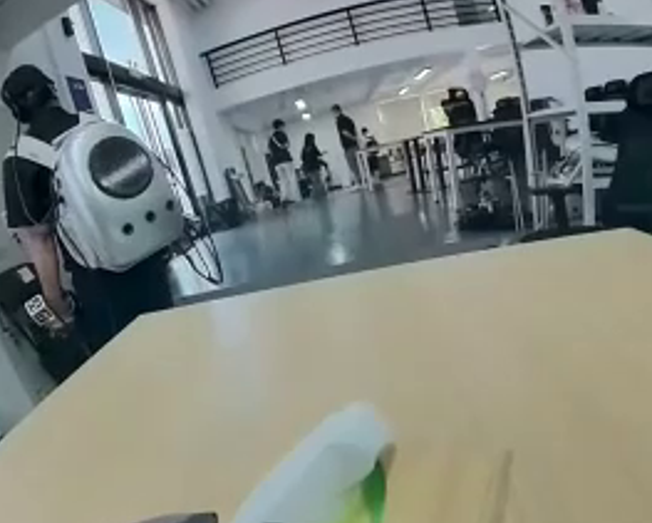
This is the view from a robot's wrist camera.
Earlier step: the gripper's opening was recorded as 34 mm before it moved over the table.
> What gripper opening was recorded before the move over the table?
34 mm
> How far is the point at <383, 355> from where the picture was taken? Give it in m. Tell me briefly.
I'd say 0.40 meters.
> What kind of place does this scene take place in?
It is a large indoor hall or workshop with tall windows and an upper railing.
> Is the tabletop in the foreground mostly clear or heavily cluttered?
The tabletop is mostly clear.
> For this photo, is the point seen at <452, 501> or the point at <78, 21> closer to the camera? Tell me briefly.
The closer one is the point seen at <452, 501>.
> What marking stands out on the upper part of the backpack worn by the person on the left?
It has a large dark round panel on it.
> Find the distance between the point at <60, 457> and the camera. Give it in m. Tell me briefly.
That's 0.29 meters.
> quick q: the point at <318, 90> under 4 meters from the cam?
No
